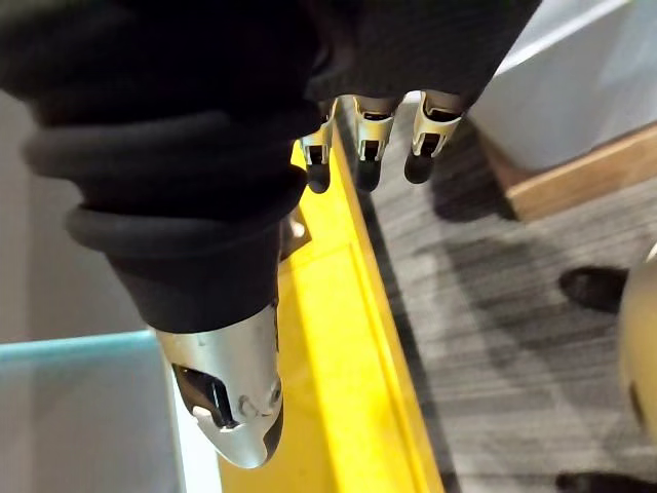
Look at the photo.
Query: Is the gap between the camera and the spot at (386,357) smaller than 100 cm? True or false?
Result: True
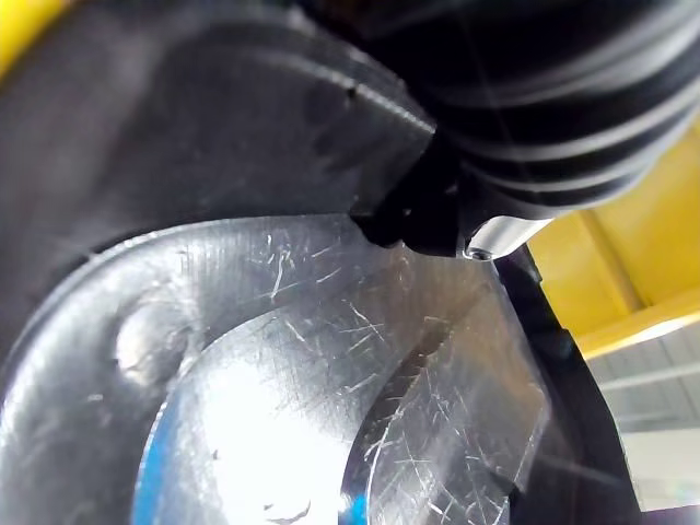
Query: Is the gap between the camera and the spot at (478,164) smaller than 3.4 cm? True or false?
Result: False
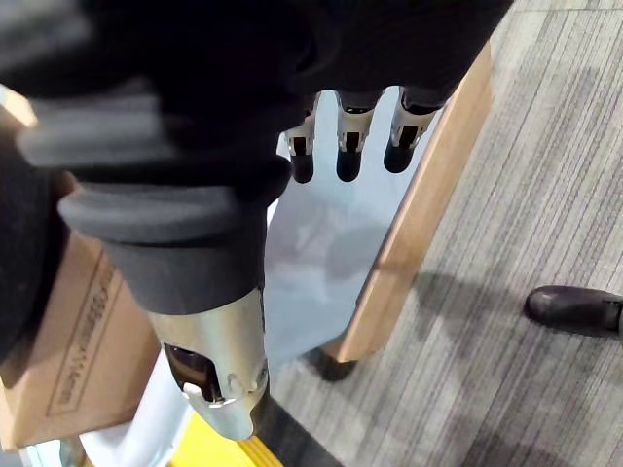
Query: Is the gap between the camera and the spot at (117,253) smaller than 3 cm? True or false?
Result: False
